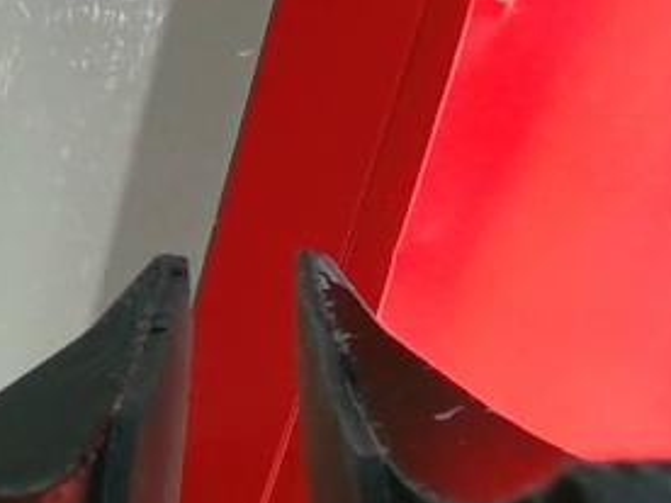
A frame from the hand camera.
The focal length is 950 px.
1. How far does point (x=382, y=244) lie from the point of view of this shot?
8.2 inches
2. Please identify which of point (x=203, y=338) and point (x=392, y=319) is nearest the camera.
point (x=392, y=319)
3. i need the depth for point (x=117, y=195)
9.7 inches
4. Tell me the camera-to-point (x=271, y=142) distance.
9.6 inches
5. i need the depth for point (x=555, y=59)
8.0 inches
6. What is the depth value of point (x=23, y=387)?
3.6 inches
